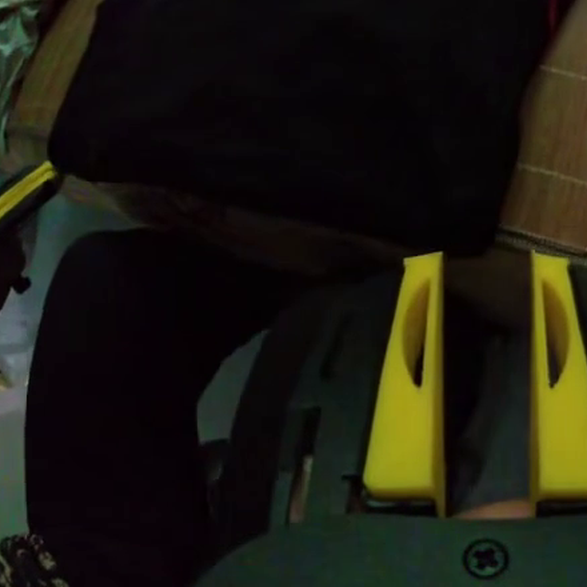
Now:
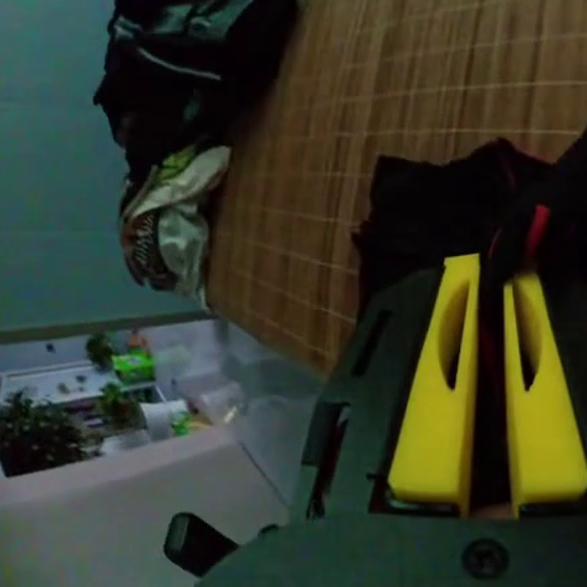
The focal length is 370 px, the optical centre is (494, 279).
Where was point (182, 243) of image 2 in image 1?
[7, 51]
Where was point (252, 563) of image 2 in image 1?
on the gripper
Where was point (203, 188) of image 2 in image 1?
out of view
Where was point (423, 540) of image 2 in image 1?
on the gripper
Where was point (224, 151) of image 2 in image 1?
out of view
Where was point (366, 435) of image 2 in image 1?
on the gripper
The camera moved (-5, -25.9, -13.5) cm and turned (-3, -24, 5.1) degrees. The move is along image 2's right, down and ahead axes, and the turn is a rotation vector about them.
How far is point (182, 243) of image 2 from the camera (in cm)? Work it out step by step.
In image 1: (7, 51)
Lens distortion: too large to triangulate
Depth by eye ≈ 62.7 cm
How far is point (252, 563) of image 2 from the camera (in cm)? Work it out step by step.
In image 1: it moves with the camera, so can't triangulate
Depth by eye ≈ 4.0 cm
